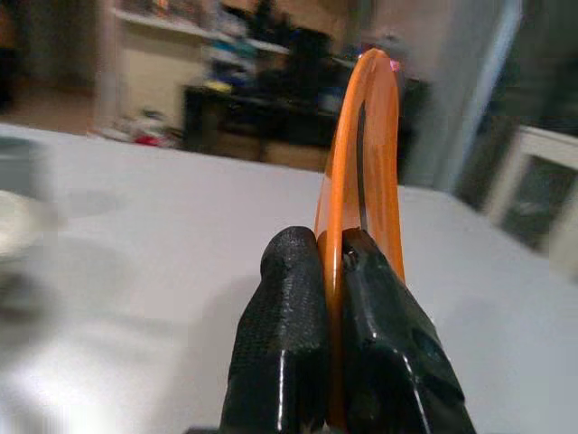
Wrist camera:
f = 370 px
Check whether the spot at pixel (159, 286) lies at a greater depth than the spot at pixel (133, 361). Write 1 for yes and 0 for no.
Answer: 1
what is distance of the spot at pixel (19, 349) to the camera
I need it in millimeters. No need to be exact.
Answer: Roughly 251 mm from the viewpoint.
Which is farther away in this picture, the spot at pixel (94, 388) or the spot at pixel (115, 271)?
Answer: The spot at pixel (115, 271) is the more distant one.
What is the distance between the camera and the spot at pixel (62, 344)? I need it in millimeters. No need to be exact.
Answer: 262 mm, roughly.
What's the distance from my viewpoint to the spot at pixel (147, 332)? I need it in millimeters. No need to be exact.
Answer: That's 286 mm.
